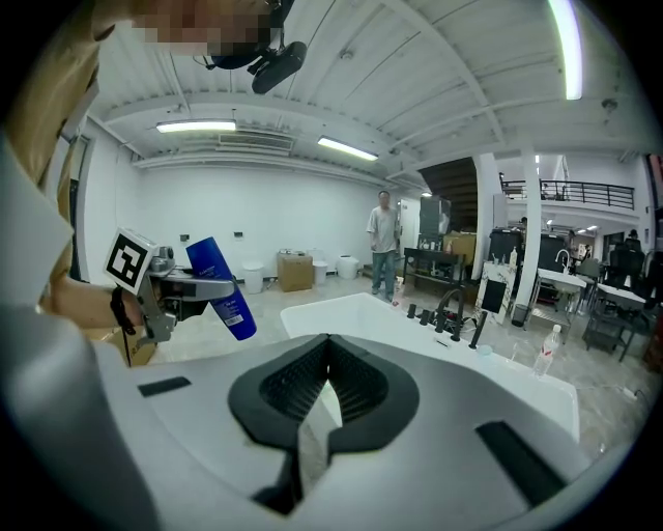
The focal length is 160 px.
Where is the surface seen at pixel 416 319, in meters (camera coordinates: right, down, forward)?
(0.528, 0.373, 0.857)

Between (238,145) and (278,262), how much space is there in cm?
238.7

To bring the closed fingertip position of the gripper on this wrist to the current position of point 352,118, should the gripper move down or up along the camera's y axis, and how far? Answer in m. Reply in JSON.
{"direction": "up", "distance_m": 2.193}

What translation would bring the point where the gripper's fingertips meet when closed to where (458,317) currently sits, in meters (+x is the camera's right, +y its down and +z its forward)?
(0.633, 0.235, 0.511)

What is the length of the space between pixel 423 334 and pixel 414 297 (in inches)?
84.07

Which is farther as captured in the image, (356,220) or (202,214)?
(356,220)

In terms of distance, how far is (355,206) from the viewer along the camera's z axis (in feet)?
13.27

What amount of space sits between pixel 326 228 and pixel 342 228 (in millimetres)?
436

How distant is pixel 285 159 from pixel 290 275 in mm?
2245

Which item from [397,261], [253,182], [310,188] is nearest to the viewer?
[253,182]

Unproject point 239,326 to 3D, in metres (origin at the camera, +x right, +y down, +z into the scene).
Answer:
(-0.150, 0.109, 0.223)

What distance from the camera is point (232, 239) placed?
2.93 m

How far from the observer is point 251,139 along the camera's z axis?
6.897 ft

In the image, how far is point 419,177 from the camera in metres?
3.40

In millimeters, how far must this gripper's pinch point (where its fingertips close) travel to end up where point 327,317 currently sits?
1070

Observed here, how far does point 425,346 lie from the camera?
73.8 centimetres

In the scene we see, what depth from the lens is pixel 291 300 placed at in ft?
8.23

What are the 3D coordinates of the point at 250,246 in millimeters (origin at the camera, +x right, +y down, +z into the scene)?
(-1729, -280, 3111)

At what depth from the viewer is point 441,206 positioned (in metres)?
2.74

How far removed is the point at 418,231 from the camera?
512.8 centimetres

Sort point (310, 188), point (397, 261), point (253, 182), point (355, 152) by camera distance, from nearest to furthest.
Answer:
1. point (355, 152)
2. point (253, 182)
3. point (310, 188)
4. point (397, 261)

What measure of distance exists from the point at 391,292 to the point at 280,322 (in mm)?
1825

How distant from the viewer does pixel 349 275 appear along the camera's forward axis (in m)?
3.69

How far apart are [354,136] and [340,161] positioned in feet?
3.48

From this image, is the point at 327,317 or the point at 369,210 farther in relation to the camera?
the point at 369,210

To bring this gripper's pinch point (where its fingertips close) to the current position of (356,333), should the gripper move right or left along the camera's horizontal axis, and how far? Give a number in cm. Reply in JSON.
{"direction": "right", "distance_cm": 21.0}
